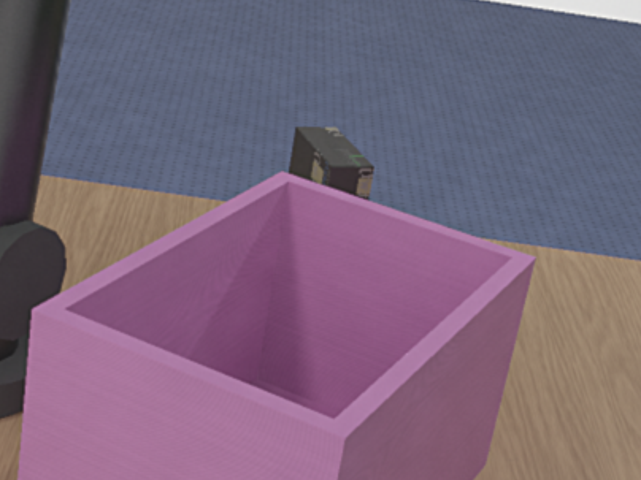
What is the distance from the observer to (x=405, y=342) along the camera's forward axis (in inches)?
41.40

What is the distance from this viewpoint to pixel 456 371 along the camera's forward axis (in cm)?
90.4

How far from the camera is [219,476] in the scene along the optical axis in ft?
2.598

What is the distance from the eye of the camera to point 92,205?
4.526 feet

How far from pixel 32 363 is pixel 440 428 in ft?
0.851

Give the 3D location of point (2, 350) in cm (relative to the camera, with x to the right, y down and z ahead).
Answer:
(-22.5, 7.9, 102.0)

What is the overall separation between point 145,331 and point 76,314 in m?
0.109

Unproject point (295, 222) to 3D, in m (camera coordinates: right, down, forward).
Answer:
(-0.018, -0.013, 1.063)

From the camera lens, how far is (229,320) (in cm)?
103.9

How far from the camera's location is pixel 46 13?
938 mm

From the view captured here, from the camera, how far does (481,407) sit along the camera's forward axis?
3.270ft

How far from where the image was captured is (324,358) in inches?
42.83

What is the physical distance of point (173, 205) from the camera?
1410 mm

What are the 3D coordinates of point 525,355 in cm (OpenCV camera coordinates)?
(17.4, 9.8, 123.7)
